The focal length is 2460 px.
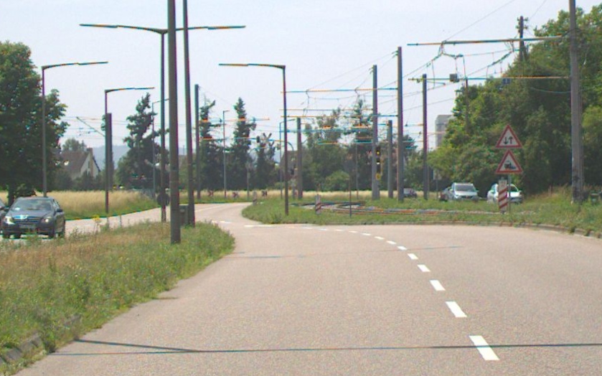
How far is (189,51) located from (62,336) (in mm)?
31373

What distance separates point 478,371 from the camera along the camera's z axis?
61.6ft

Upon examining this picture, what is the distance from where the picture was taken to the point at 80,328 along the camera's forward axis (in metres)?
22.5

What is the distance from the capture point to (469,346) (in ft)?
69.8

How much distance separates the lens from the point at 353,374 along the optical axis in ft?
61.0

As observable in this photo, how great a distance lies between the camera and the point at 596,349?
67.7ft

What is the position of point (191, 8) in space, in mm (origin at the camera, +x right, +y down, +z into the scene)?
(-2405, -3903, 53925)

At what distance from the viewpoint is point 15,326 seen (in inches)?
847

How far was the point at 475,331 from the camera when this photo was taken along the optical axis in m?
23.2

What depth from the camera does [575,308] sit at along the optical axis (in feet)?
86.0

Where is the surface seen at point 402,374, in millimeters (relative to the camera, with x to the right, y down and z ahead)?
(773, 1405, 18637)

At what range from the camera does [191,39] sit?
177 ft

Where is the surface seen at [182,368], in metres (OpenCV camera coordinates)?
(-0.95, 1.43, 19.59)

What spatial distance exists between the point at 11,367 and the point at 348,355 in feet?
9.69
